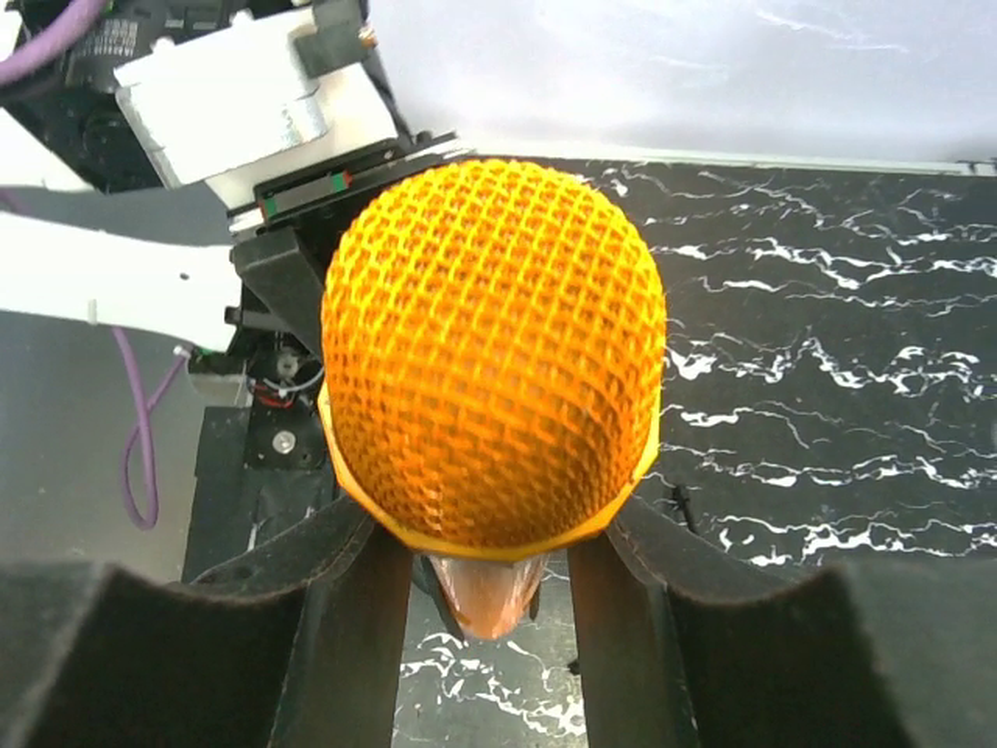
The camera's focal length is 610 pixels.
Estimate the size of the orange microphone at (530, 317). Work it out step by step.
Physical span ≈ 5.4 cm
Edge pixels: (362, 503), (624, 215)
Span in the image = √((624 - 362)² + (503 - 215)²) = 389 px
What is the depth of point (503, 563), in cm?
8.7
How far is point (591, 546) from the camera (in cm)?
10.5
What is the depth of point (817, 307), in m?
0.61
